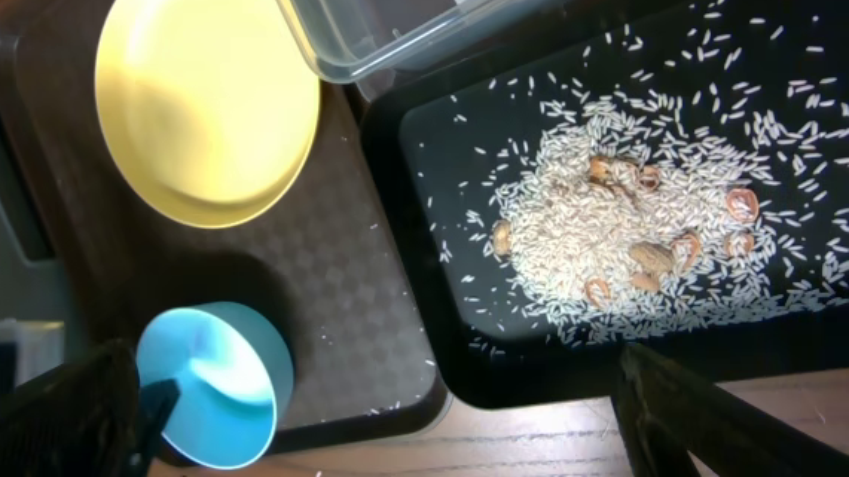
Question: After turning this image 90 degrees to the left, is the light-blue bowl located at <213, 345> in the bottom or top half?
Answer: bottom

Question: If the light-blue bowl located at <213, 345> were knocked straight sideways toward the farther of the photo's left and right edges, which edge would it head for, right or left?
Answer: right

